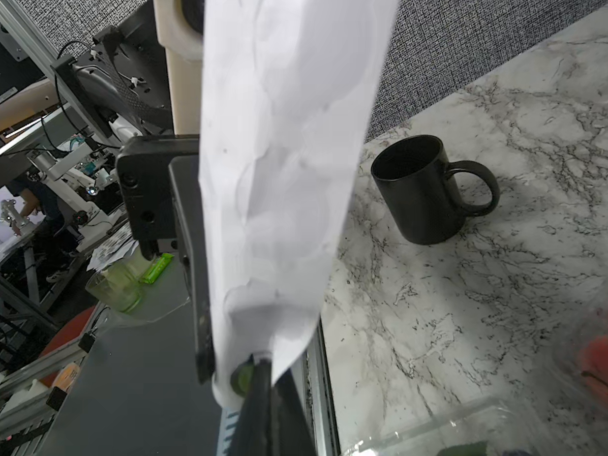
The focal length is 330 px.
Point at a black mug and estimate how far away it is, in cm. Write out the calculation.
Location: (434, 188)
Endpoints: (412, 137), (460, 228)
Span in pixels = √((460 − 412)² + (228 − 137)²) = 103 px
Physical span ≈ 12.1 cm
Depth = focal length × physical span ÷ span in pixels = 330 × 12.1 ÷ 103 = 38.8 cm
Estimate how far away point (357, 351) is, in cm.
36.2
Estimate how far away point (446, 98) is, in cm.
66.8
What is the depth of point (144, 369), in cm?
56.0
